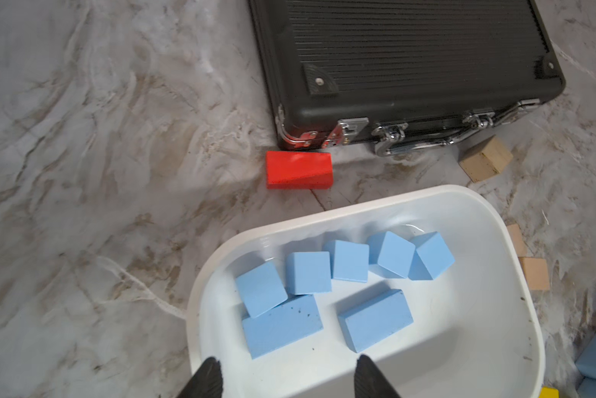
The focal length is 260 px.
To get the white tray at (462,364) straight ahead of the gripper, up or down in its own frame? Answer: down
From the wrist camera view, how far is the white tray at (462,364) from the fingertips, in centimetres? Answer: 22.0cm
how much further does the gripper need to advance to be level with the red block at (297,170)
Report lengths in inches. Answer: 6.3in
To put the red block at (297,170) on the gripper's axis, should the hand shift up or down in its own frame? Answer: up
